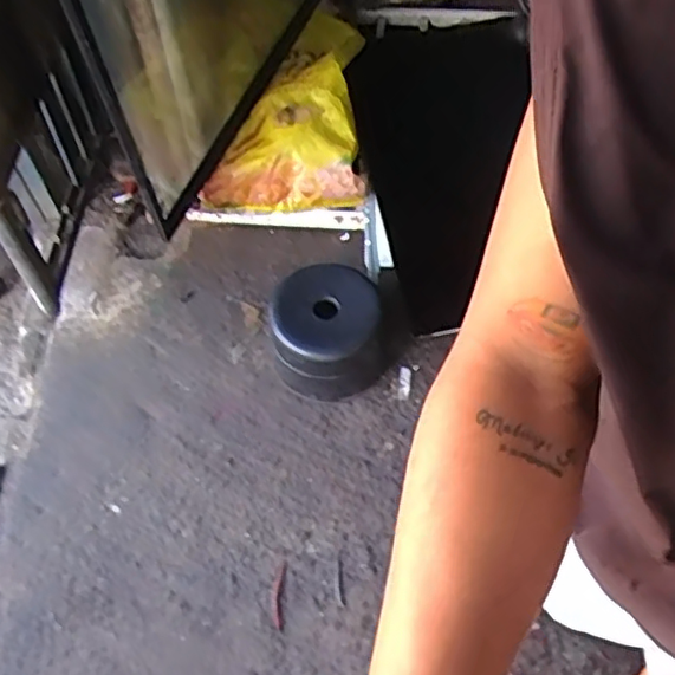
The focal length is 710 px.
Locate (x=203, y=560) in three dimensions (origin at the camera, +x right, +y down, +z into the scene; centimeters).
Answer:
(-25.5, 42.8, 135.1)

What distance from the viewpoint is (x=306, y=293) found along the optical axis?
56.68 inches

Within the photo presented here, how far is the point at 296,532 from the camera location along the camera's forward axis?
1.38 m

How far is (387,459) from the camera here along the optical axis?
1.44 metres

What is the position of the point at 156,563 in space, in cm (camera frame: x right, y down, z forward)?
(-34.5, 43.2, 135.2)

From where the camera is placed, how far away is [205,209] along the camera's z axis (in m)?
1.69

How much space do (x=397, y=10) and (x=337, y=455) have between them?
4.103 feet

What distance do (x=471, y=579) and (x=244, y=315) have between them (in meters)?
1.33

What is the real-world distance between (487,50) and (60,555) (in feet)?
5.32

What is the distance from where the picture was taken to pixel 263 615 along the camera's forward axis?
129.1cm

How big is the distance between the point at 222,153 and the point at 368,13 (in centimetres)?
64.6

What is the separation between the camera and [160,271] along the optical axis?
1.69m

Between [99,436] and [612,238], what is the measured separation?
1356mm

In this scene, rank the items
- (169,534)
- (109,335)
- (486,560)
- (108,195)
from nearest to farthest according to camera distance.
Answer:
1. (486,560)
2. (169,534)
3. (109,335)
4. (108,195)

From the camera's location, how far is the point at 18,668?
126.8cm

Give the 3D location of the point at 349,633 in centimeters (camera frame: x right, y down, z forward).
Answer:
(2.2, 54.1, 127.1)

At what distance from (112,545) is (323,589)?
41.6 cm

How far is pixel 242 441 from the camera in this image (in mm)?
1462

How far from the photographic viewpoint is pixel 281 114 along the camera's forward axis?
158.9cm

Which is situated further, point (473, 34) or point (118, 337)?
point (473, 34)

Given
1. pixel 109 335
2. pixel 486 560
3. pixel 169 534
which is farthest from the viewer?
pixel 109 335

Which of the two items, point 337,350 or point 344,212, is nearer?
point 337,350
